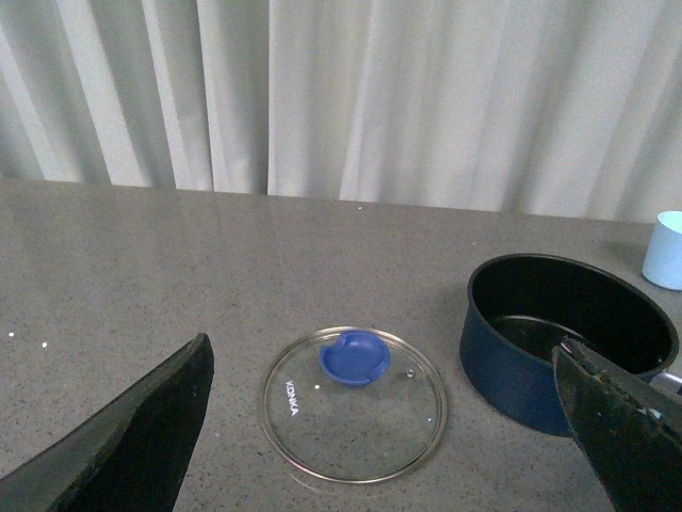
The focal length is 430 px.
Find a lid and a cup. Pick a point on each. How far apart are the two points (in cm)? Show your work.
Lid: at (354, 410), depth ~ 37.5 cm
Cup: at (662, 269), depth ~ 54.0 cm
Offset across the image ~ 41.9 cm
Depth offset = 54.0 - 37.5 = 16.5 cm
Total distance = sqrt(offset across the image**2 + depth offset**2) = sqrt(41.9**2 + 16.5**2) = 45.0 cm
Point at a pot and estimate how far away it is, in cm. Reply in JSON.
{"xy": [531, 301], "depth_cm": 46.9}
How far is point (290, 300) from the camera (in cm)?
51.2
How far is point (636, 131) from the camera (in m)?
0.637
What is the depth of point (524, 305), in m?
0.474
